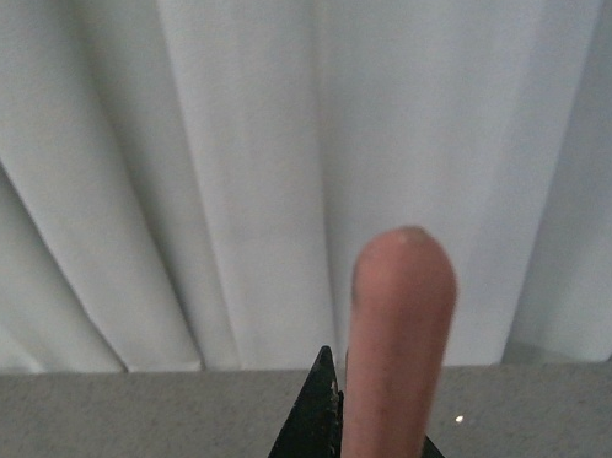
Input: How far does the point at (279, 12) lie from the point of view of this shot?
Output: 10.2 inches
Input: Need to know if the point at (223, 71) is further from the camera than the point at (146, 270).
Output: No
Input: If I'm looking through this camera, how far away is the point at (111, 12)?
Output: 11.6 inches
